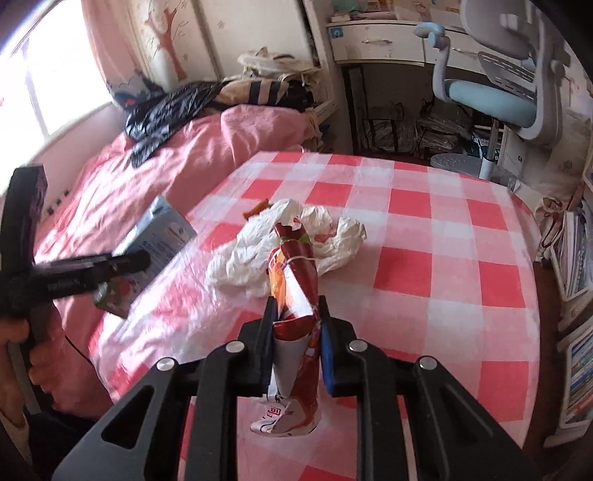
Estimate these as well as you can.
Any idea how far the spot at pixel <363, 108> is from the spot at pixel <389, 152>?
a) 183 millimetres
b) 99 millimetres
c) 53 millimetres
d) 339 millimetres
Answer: d
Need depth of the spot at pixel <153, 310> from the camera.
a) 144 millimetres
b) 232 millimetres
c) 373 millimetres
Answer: b
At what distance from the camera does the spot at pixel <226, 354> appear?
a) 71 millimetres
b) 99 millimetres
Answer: a
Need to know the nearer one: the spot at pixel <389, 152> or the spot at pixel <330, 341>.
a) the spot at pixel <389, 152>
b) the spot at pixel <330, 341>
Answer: b
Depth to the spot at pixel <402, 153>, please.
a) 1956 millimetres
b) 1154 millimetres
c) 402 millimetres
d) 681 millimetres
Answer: b
